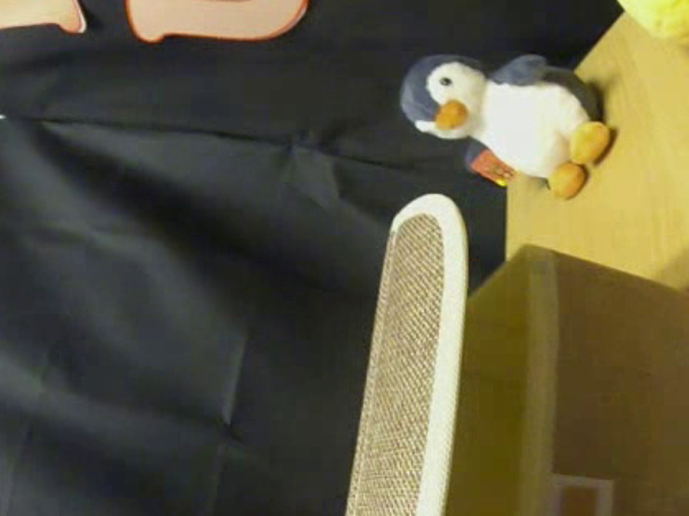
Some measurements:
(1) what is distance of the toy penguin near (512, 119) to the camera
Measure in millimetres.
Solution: 542 mm
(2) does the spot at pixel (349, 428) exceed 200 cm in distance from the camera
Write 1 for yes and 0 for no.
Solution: 0
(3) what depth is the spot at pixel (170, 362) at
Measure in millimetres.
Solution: 890 mm
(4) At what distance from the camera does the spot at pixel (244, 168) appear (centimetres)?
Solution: 106.8 cm
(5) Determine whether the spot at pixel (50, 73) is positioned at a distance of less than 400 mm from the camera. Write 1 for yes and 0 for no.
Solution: 0
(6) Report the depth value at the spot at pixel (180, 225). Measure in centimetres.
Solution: 103.5 cm
